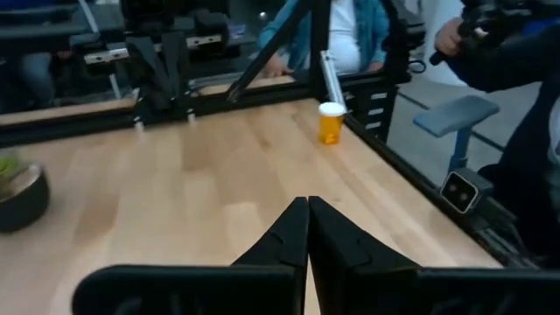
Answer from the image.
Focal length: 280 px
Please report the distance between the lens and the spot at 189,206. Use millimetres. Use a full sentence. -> The depth of the spot at 189,206 is 396 mm.
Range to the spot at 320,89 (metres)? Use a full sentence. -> The camera sees the spot at 320,89 at a depth of 0.689 m.
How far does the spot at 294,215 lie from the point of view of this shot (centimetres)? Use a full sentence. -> The spot at 294,215 appears at a camera distance of 8.7 cm.
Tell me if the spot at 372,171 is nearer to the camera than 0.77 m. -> Yes.
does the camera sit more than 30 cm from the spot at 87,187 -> Yes.
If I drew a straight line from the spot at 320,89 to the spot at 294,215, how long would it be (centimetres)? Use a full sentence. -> The distance separating the spot at 320,89 and the spot at 294,215 is roughly 63.7 cm.
